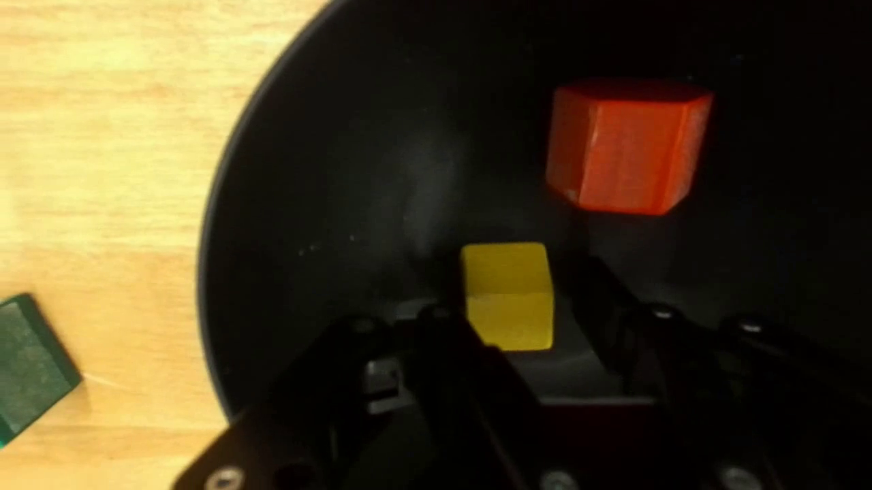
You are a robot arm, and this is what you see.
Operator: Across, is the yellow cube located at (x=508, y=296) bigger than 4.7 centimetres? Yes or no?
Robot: No.
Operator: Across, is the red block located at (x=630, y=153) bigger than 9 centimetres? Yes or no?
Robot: No.
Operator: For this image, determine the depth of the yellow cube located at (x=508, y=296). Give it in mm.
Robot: About 140 millimetres.
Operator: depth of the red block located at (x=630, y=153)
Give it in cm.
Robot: About 12.0 centimetres.
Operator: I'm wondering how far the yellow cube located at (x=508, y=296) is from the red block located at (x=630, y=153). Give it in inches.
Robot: About 1.9 inches.
